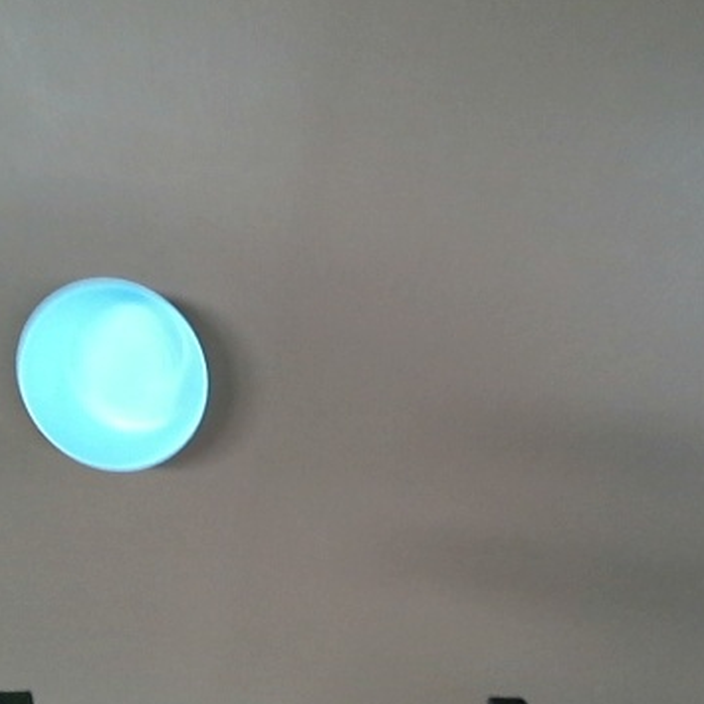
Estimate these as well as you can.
The light blue bowl less wide than 8cm? Answer yes or no. Answer: no
How far from the camera would you say the light blue bowl is (centimeters)? Tell me briefly. Answer: 51.7cm, roughly.
